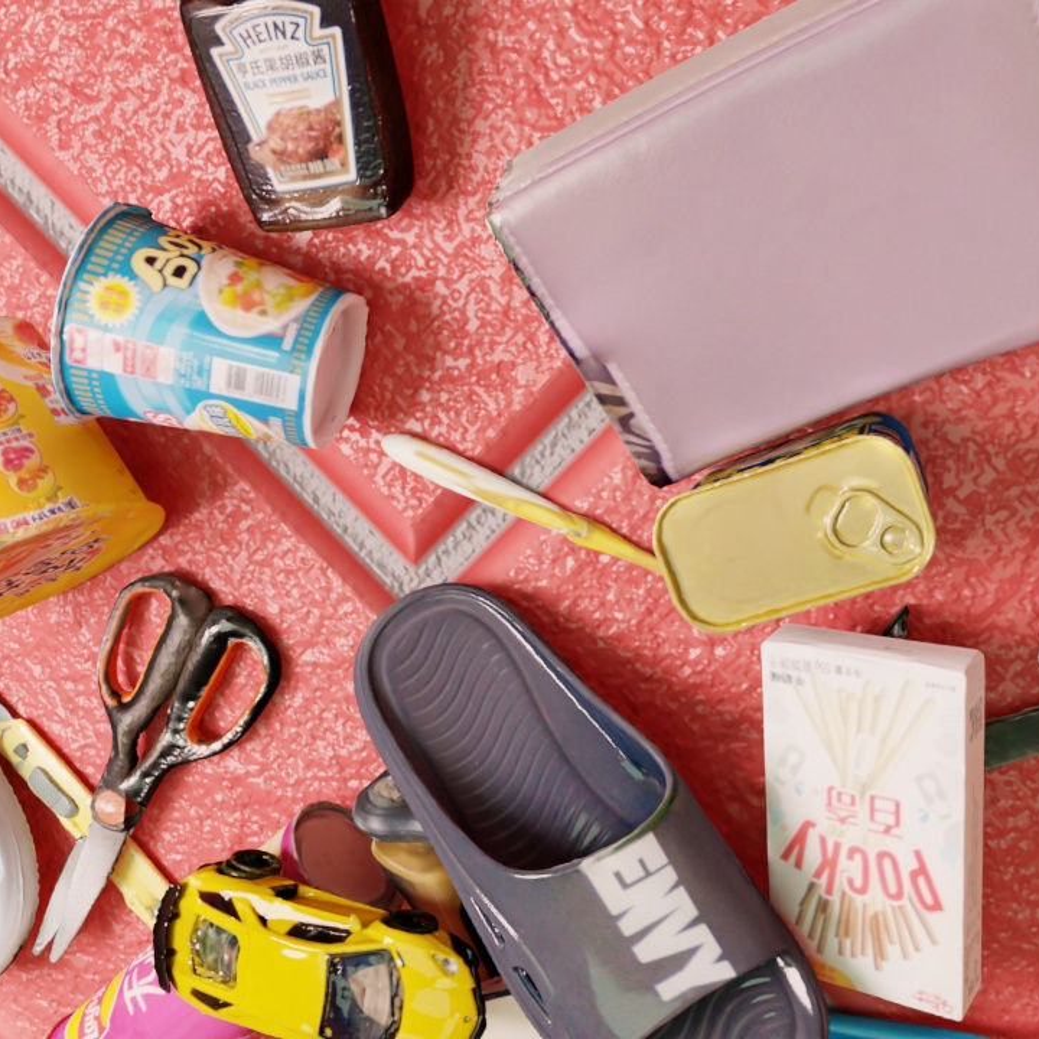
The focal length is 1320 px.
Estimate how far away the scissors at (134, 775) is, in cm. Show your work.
Edge pixels: (183, 577), (56, 959)
True size across the view: about 20.4 cm
Size in the image = sqrt((183 - 56)^2 + (959 - 577)^2) = 403 px
Depth = focal length * true size / size in the image = 1320 * 20.4 / 403 = 66.8 cm
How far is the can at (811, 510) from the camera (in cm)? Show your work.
Edge pixels: (660, 571), (925, 482)
True size across the view: about 11.1 cm
Size in the image = sqrt((925 - 660)^2 + (571 - 482)^2) = 280 px
Depth = focal length * true size / size in the image = 1320 * 11.1 / 280 = 52.3 cm
